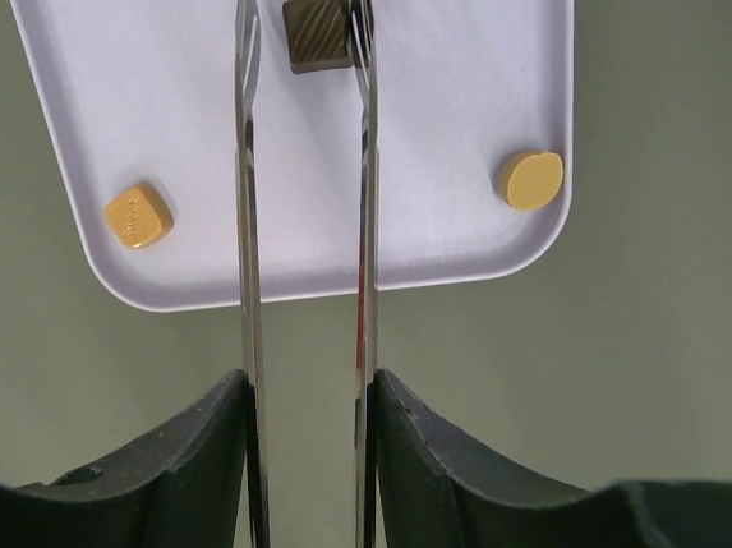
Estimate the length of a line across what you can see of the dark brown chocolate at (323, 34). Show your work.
Real size ~ 2.4 cm
Edge pixels: (287, 37), (349, 32)
Apparent size = sqrt((349 - 287)**2 + (37 - 32)**2) = 62 px
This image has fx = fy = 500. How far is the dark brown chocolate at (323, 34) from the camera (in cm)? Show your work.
Distance = focal length * real size / apparent size = 500 * 2.4 / 62 = 19.4 cm
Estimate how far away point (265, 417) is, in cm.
27.4
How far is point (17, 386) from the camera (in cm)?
28.9
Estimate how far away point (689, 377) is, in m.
0.239
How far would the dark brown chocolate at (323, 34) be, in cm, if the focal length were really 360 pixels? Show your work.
Distance = focal length * real size / apparent size = 360 * 2.4 / 62 = 13.9 cm
